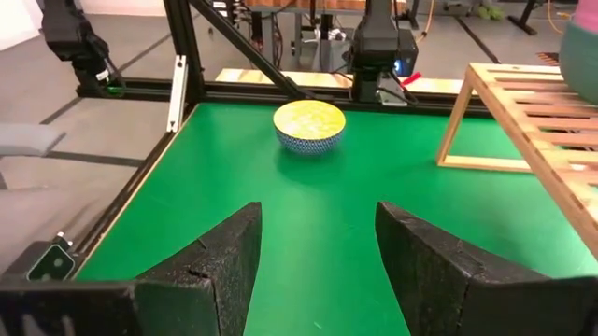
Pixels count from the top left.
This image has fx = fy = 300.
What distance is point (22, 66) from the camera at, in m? Approximately 3.171 m
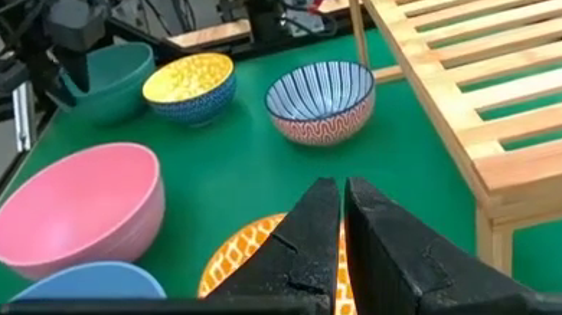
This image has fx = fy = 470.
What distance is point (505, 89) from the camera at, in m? Approximately 0.229 m
